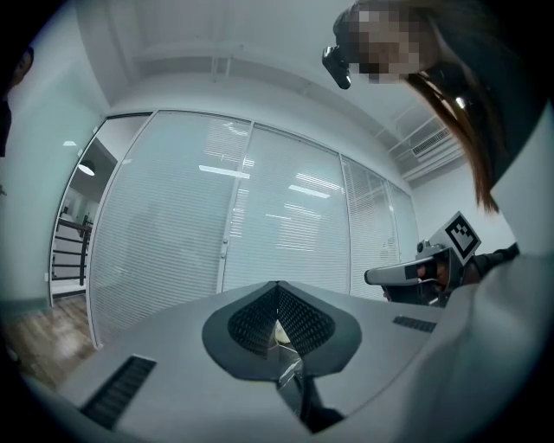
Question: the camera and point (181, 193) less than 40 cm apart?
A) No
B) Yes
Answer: A

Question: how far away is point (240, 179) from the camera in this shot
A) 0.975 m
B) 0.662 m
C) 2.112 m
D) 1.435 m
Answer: A

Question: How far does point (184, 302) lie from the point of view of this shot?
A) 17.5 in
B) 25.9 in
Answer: B

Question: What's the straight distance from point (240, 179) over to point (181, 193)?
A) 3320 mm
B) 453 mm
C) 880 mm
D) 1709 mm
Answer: B

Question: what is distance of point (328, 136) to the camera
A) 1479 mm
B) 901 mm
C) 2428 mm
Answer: A

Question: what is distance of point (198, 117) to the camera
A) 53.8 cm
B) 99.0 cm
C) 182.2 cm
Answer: B

